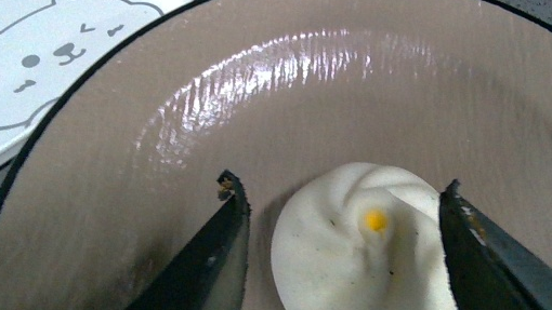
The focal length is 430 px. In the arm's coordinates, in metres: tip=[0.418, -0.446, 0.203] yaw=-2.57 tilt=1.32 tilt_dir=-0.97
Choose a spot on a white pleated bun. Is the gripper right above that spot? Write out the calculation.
White pleated bun: at (366, 265)
Where the gripper would land: (339, 241)
Offset right in the image ~ 0.006 m
Offset up in the image ~ -0.007 m
Image right, in the arm's axes = (cos(yaw), sin(yaw)) = (cos(-2.57), sin(-2.57)) = (-0.841, -0.541)
Image up, in the arm's axes = (-sin(yaw), cos(yaw)) = (0.541, -0.841)
Move = offset right * image right + offset up * image up = 0.006 * (-0.841, -0.541) + (-0.007) * (0.541, -0.841) = (-0.009, 0.003) m
New position = tip + move = (0.418, -0.446) + (-0.009, 0.003) = (0.409, -0.443) m
Length of the move = sqrt((-0.009)**2 + 0.003**2) = 0.009 m
Lined up (within 0.02 m)? 0.009 < 0.02, so yes
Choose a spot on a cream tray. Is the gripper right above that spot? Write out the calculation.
Cream tray: at (30, 34)
Where the gripper would land: (339, 241)
Offset right in the image ~ -0.177 m
Offset up in the image ~ 0.160 m
Image right, in the arm's axes = (cos(yaw), sin(yaw)) = (cos(-2.57), sin(-2.57)) = (-0.841, -0.541)
Image up, in the arm's axes = (-sin(yaw), cos(yaw)) = (0.541, -0.841)
Move = offset right * image right + offset up * image up = -0.177 * (-0.841, -0.541) + 0.160 * (0.541, -0.841) = (0.235, -0.039) m
New position = tip + move = (0.418, -0.446) + (0.235, -0.039) = (0.653, -0.485) m
Length of the move = sqrt(0.235**2 + (-0.039)**2) = 0.238 m
Lined up (within 0.02 m)? 0.238 >= 0.02, so no
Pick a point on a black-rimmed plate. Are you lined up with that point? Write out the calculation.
Black-rimmed plate: at (388, 89)
Where the gripper would land: (339, 241)
Offset right in the image ~ 0.026 m
Offset up in the image ~ 0.082 m
Image right, in the arm's axes = (cos(yaw), sin(yaw)) = (cos(-2.57), sin(-2.57)) = (-0.841, -0.541)
Image up, in the arm's axes = (-sin(yaw), cos(yaw)) = (0.541, -0.841)
Move = offset right * image right + offset up * image up = 0.026 * (-0.841, -0.541) + 0.082 * (0.541, -0.841) = (0.022, -0.083) m
New position = tip + move = (0.418, -0.446) + (0.022, -0.083) = (0.440, -0.529) m
Length of the move = sqrt(0.022**2 + (-0.083)**2) = 0.086 m
Lined up (within 0.02 m)? 0.086 >= 0.02, so no
